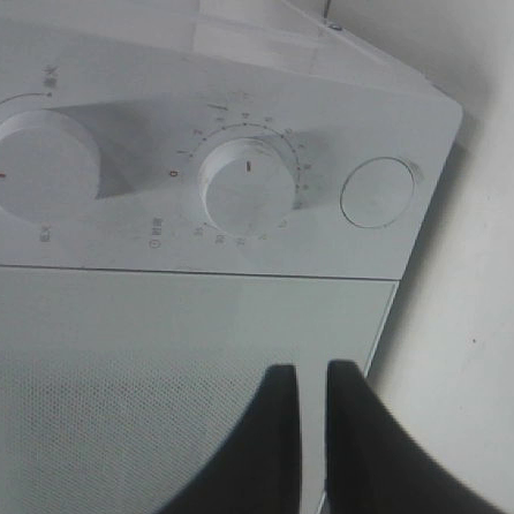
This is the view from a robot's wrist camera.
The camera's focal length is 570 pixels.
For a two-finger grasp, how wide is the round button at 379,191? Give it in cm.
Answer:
Approximately 3.5 cm.
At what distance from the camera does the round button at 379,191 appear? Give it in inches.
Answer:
I'd say 10.2 in.
